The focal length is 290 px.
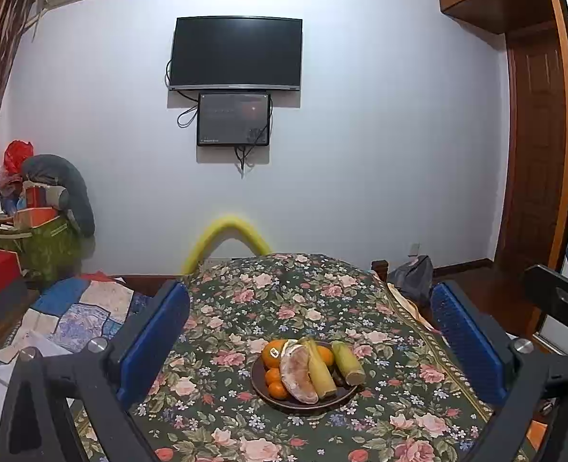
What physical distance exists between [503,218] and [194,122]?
239.1 cm

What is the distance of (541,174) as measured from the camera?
1.47 meters

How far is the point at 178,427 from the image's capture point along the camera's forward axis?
1.109 feet

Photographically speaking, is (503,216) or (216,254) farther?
(503,216)

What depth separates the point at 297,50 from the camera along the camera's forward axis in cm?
140.9

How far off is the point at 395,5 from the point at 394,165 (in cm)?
112.7

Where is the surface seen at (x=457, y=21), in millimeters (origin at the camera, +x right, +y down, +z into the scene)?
(1286, -1555, 1506)

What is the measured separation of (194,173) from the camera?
1590 millimetres

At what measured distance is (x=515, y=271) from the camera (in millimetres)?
1802

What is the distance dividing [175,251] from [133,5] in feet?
5.10

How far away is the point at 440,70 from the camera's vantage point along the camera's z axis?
1.61 meters

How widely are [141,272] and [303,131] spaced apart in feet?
4.33

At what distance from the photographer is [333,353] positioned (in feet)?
1.67

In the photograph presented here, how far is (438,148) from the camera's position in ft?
5.81

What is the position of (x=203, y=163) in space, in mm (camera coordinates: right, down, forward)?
(-459, -368, 1583)

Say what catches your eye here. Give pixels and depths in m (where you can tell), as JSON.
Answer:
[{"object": "dark round plate", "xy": [341, 391], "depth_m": 0.437}, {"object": "floral-clothed table", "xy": [263, 455]}, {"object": "yellow foam arch", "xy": [227, 223], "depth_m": 1.666}, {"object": "green bag", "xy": [41, 247]}, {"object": "wooden door", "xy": [535, 159], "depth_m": 1.513}]

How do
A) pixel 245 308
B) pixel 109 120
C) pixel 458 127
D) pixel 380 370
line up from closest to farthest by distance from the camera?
1. pixel 380 370
2. pixel 245 308
3. pixel 109 120
4. pixel 458 127

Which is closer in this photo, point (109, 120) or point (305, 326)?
point (305, 326)
